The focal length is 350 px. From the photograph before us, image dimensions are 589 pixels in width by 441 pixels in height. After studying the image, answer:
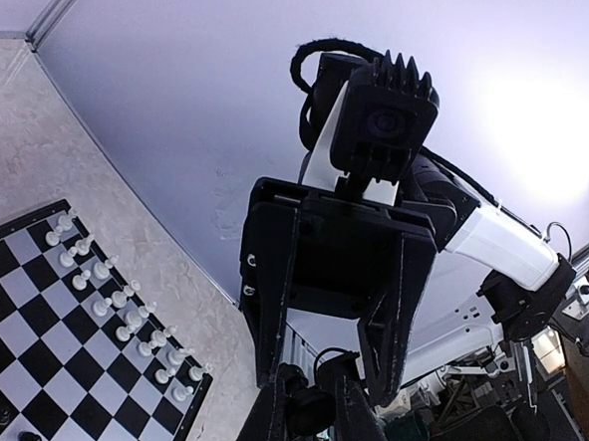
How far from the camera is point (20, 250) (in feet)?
0.86

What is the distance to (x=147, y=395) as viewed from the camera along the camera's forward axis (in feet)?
0.98

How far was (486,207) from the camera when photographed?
279 millimetres

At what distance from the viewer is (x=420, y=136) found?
5.07 inches

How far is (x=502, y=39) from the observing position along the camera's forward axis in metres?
0.45

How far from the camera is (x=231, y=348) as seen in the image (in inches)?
19.36

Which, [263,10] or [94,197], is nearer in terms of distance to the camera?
[94,197]

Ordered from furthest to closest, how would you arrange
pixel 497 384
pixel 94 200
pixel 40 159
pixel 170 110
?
pixel 497 384
pixel 170 110
pixel 94 200
pixel 40 159

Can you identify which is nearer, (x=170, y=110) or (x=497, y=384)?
(x=170, y=110)

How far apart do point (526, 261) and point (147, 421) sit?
0.41 m

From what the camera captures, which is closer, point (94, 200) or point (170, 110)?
point (94, 200)

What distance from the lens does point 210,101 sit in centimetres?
52.8

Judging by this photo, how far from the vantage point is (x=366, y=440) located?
2.45 inches

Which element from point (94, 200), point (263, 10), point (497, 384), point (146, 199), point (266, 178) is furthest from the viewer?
point (497, 384)

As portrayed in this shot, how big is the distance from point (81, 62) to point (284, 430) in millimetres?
658

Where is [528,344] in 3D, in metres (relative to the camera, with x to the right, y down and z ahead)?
(0.481, 0.257, 0.582)

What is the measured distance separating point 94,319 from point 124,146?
353 mm

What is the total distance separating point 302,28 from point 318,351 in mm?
620

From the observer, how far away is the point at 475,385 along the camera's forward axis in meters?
3.12

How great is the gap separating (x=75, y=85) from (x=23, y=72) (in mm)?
127

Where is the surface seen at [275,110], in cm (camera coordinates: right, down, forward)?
(-3.0, -17.1, 52.9)

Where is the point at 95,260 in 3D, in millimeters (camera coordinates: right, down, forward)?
(-221, 44, 347)

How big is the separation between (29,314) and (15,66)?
15.45 inches
